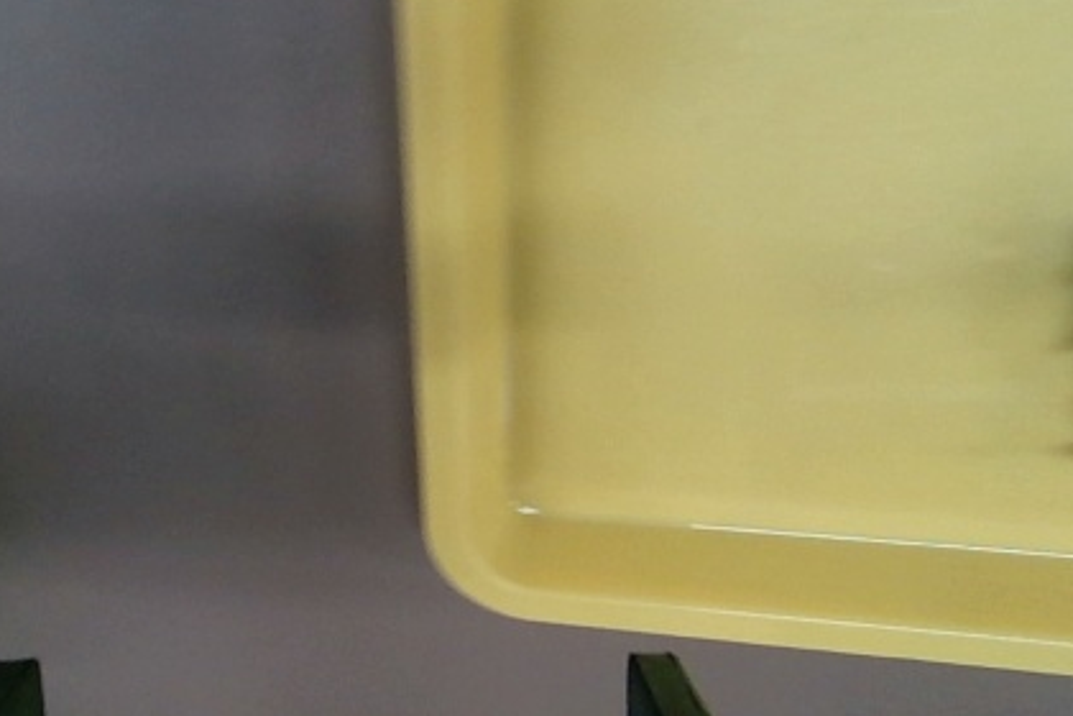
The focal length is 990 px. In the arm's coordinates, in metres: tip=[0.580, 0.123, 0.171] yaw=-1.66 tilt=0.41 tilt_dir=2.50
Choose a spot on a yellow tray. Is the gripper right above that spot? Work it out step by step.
Yellow tray: pixel (461, 210)
Where the gripper would land: (474, 288)
Offset right in the image ~ -0.004 m
Offset up in the image ~ 0.026 m
Image right, in the arm's axes = (cos(yaw), sin(yaw)) = (cos(-1.66), sin(-1.66)) = (-0.089, -0.996)
Image up, in the arm's axes = (-sin(yaw), cos(yaw)) = (0.996, -0.089)
Move = offset right * image right + offset up * image up = -0.004 * (-0.089, -0.996) + 0.026 * (0.996, -0.089) = (0.026, 0.002) m
Target = tip + move = (0.580, 0.123) + (0.026, 0.002) = (0.606, 0.125) m
Length of the move = sqrt(0.026**2 + 0.002**2) = 0.026 m
Lined up (within 0.02 m)? 0.026 >= 0.02, so no
